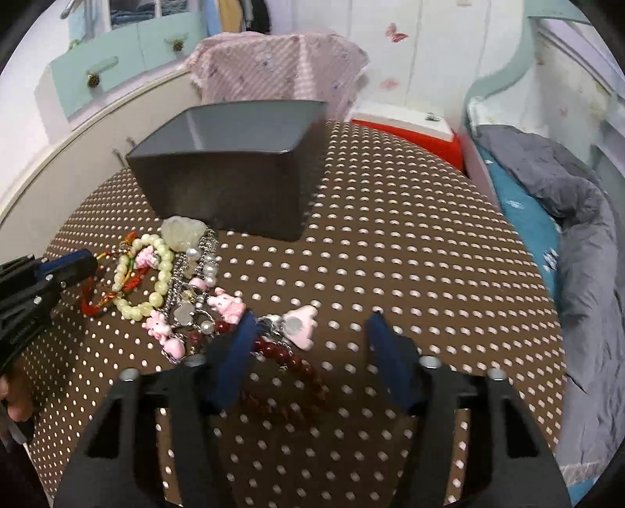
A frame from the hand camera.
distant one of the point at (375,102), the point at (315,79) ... point at (375,102)
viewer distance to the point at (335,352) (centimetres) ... 11.9
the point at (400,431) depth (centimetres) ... 9.1
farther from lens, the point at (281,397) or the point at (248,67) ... point at (248,67)
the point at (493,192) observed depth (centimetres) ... 70.3
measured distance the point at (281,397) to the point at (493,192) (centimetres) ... 97.6
